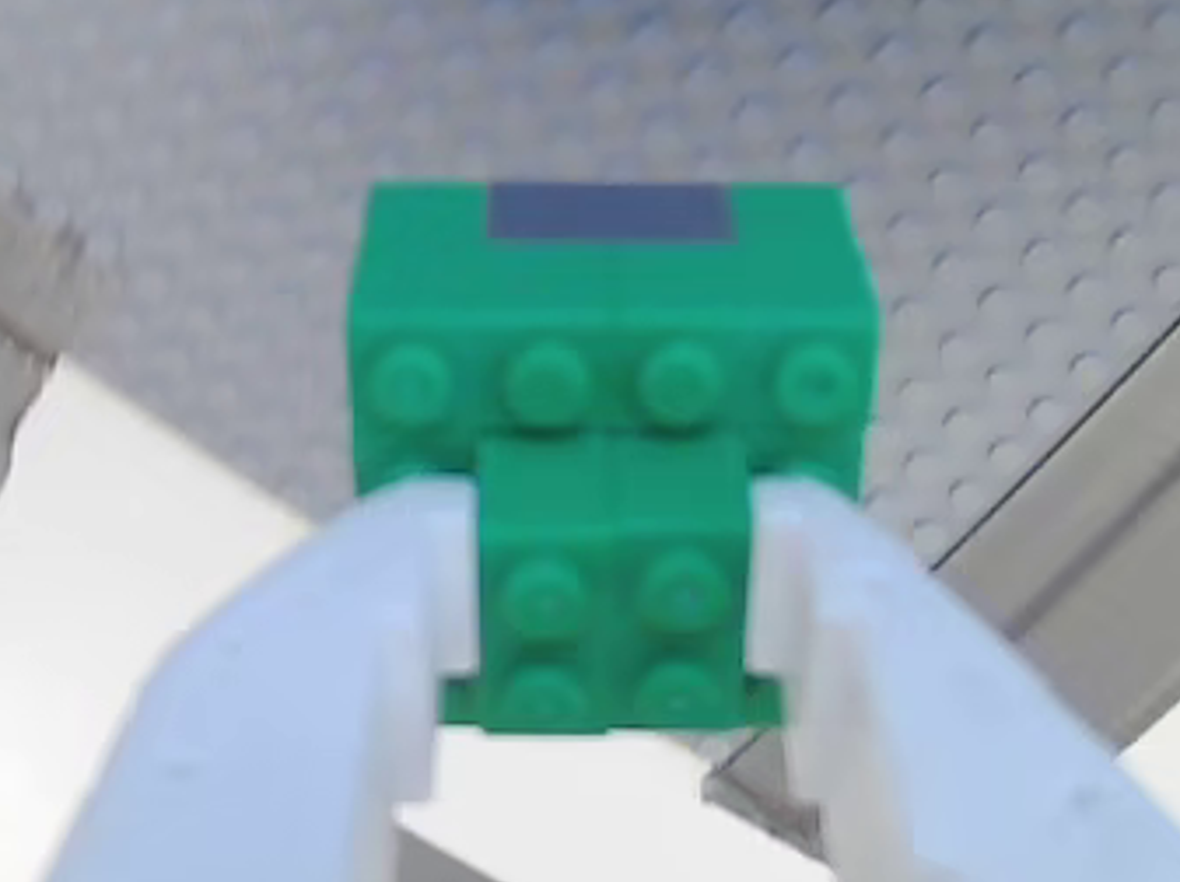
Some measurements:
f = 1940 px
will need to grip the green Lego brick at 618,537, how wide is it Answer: 1.6 centimeters.
